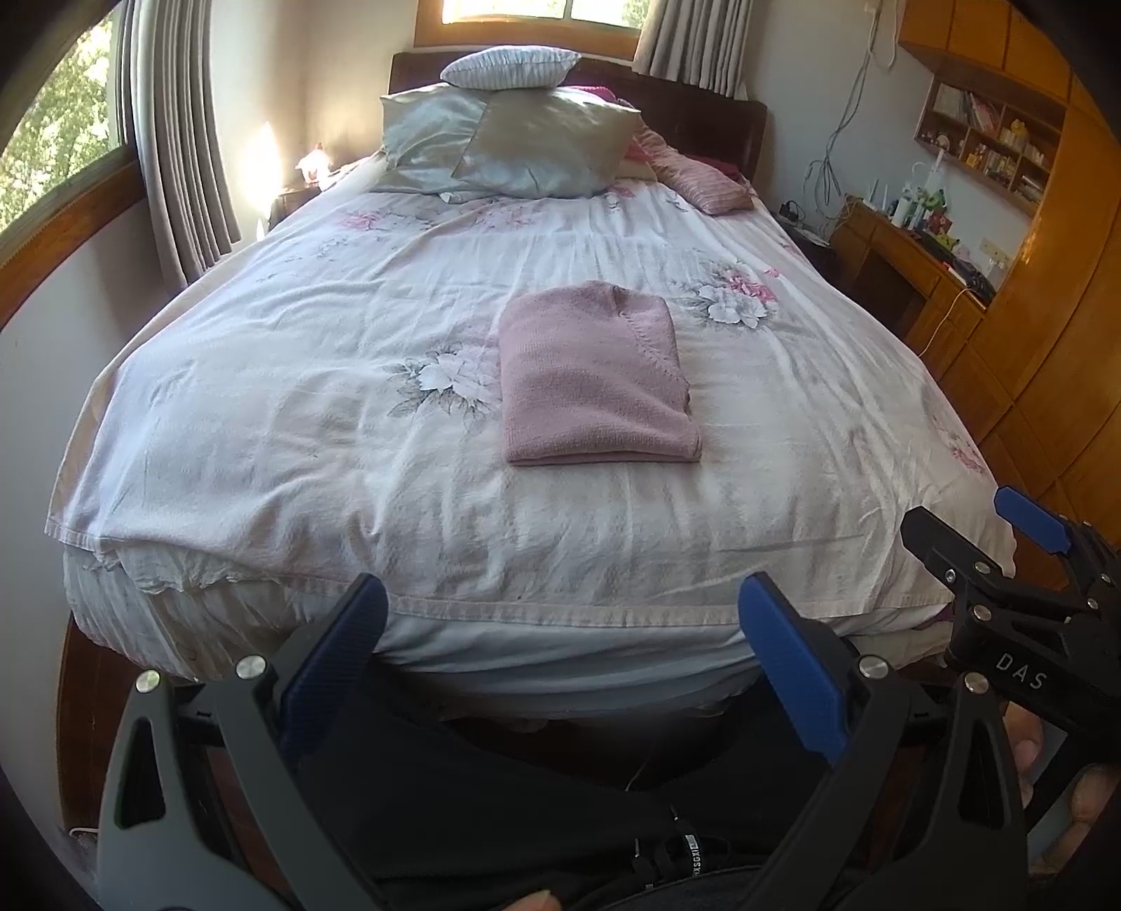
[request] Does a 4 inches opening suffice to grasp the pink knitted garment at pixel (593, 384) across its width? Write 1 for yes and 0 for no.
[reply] 0
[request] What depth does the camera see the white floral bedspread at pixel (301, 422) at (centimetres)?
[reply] 41.4 centimetres.
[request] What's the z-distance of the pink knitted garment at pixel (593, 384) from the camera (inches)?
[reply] 18.2 inches.
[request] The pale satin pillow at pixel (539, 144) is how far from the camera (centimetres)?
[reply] 92.9 centimetres.
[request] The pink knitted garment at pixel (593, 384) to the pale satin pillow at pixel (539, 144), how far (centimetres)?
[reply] 90.3 centimetres.
